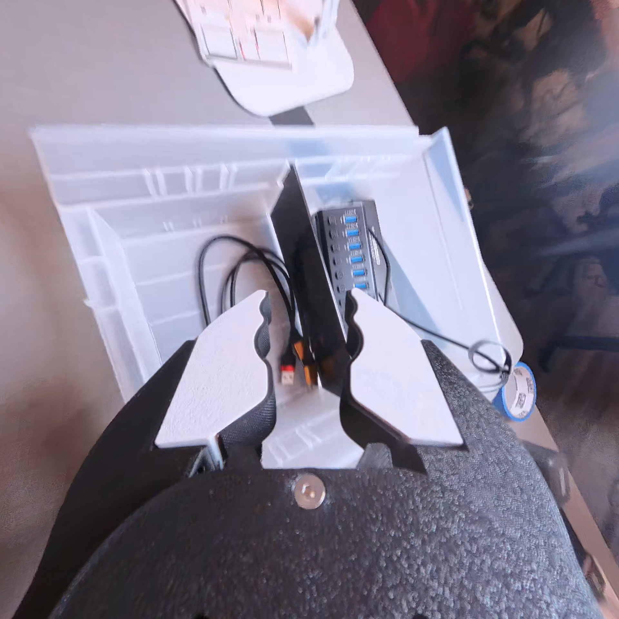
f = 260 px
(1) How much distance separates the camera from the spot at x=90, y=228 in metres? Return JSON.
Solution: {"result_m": 0.16}
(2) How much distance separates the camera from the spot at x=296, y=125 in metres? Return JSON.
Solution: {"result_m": 0.28}
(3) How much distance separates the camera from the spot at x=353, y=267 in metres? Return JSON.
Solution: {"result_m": 0.26}
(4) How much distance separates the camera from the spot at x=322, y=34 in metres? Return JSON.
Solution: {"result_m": 0.28}
